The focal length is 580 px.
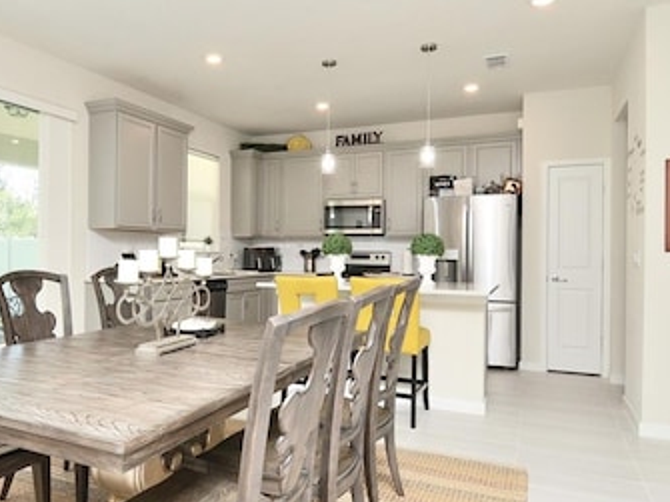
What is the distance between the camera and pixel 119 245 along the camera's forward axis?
504cm

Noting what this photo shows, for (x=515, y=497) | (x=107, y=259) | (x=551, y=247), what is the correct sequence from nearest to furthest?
(x=515, y=497)
(x=107, y=259)
(x=551, y=247)

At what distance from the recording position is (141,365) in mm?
1890

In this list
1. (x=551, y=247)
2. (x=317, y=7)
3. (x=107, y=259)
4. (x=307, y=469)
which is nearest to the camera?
(x=307, y=469)

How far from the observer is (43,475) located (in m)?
1.95

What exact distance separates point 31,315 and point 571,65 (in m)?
4.37

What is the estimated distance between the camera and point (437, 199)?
240 inches

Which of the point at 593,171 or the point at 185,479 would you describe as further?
the point at 593,171

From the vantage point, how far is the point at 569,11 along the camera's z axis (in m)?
3.75

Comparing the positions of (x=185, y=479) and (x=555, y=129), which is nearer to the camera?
(x=185, y=479)

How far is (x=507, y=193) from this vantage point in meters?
5.94

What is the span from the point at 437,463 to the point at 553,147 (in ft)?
11.5

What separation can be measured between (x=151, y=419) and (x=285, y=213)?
18.8 ft

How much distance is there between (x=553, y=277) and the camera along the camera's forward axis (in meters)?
5.77

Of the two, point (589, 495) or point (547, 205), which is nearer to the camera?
point (589, 495)

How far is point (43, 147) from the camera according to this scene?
14.1ft

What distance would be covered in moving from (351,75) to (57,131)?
2507 mm

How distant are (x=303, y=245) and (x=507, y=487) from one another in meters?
4.59

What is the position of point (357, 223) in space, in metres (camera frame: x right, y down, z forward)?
(0.21, -0.33, 6.66)

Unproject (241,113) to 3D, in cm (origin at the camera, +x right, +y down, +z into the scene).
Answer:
(-105, -152, 619)

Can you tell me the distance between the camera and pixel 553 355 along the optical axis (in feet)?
19.0

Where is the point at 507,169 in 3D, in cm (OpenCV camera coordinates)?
(169, -85, 620)

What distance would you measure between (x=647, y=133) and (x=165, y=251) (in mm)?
3209
